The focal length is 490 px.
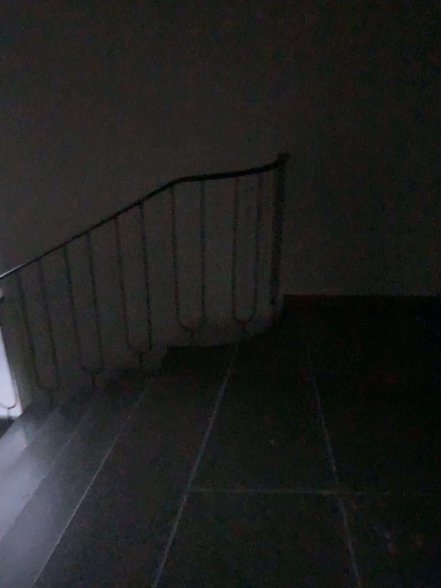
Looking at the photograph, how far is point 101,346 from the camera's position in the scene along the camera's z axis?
322 centimetres

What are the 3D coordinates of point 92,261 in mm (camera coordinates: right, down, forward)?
(-773, -156, 2980)

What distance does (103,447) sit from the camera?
212 centimetres

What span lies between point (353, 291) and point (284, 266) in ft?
1.51

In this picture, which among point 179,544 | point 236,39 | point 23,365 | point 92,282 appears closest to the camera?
point 179,544

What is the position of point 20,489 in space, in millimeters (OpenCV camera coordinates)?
(-875, 888, 2166)

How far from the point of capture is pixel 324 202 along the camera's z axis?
9.08ft

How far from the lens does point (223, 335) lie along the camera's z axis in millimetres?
3062

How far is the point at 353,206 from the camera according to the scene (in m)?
2.76

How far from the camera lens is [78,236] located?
2926mm

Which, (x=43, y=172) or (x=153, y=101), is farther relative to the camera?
(x=43, y=172)

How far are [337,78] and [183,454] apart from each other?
1.94m

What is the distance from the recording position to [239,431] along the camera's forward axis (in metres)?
2.04

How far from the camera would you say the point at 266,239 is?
288 centimetres

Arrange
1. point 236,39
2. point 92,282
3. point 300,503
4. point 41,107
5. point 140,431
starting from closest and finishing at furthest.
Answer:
point 300,503 < point 140,431 < point 236,39 < point 41,107 < point 92,282

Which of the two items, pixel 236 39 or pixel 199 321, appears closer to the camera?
pixel 236 39

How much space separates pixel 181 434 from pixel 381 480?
789 millimetres

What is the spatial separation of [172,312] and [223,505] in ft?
4.96

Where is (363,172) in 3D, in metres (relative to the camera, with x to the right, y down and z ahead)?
(0.78, -0.63, 2.68)

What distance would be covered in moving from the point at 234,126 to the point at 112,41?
0.73 m

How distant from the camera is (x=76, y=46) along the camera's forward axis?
2.48 meters

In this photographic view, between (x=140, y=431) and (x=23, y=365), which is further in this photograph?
(x=23, y=365)

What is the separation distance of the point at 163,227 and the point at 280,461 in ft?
4.95
